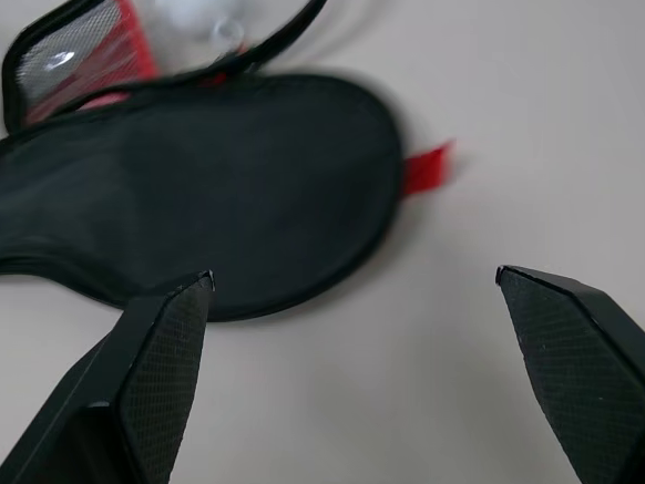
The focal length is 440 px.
- Estimate the distance between the camera and the point at (408, 150). Report lengths in m.
- 0.230 m
- Determine whether the point at (583, 436) is positioned farther from the camera than the point at (267, 316).
- nope
- Of the point at (45, 104) and the point at (543, 278), which has the smaller depth?
- the point at (543, 278)
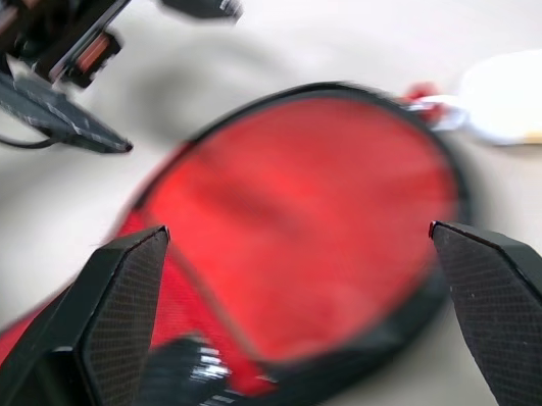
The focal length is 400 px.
- Estimate the distance between the camera and the point at (450, 152). Report lengths in m.
- 0.209 m
- Determine whether the point at (149, 330) is positioned farther from the camera than the point at (236, 309).
- nope
- Of the point at (134, 323) and the point at (102, 149), which has the smaller depth?
- the point at (134, 323)
